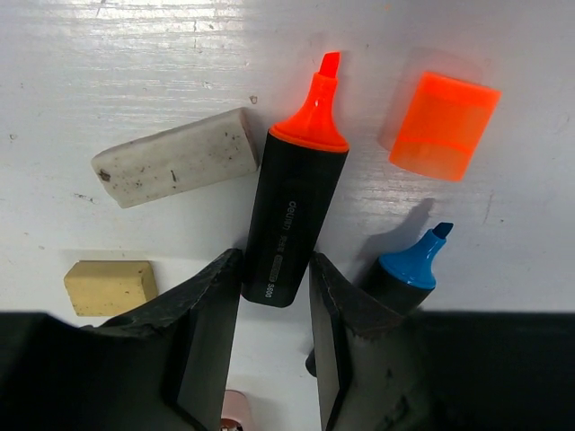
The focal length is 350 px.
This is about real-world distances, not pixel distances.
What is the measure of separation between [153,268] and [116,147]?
55 mm

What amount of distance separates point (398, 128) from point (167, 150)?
0.080 meters

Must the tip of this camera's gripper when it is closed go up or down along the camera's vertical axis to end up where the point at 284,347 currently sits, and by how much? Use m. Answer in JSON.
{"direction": "down", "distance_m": 0.048}

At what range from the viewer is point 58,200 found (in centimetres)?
13.7

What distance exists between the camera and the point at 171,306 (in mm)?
85

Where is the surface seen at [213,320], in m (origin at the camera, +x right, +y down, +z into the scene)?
(-0.021, 0.029, 0.099)

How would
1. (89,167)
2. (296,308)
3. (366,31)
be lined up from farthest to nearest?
(296,308)
(89,167)
(366,31)

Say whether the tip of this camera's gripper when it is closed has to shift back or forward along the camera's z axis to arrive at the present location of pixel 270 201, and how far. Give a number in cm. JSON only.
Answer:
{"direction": "back", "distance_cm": 2.7}

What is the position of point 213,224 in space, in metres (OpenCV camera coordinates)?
(-0.030, 0.002, 0.142)

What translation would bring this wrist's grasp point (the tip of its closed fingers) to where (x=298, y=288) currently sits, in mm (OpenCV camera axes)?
(11, 15, 10)

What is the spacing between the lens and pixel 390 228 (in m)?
0.144

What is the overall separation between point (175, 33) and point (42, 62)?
0.045 m

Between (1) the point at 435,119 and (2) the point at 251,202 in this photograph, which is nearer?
(1) the point at 435,119

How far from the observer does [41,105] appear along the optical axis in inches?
4.68

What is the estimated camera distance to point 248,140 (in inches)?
4.62

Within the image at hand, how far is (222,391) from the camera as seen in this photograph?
0.375ft

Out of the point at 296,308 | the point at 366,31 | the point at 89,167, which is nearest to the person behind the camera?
the point at 366,31

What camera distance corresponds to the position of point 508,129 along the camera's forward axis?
124 millimetres

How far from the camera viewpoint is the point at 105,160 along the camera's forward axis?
120 mm

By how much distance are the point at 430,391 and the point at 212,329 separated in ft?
0.250

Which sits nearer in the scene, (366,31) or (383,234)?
(366,31)

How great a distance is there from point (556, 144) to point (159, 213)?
0.495 feet

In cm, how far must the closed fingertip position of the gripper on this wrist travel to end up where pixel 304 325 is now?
4.3

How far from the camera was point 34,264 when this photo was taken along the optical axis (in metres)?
0.152

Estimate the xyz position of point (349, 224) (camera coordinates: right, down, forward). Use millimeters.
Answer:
(25, 2, 143)

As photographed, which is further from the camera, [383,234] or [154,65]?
[383,234]

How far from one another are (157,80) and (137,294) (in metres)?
0.086
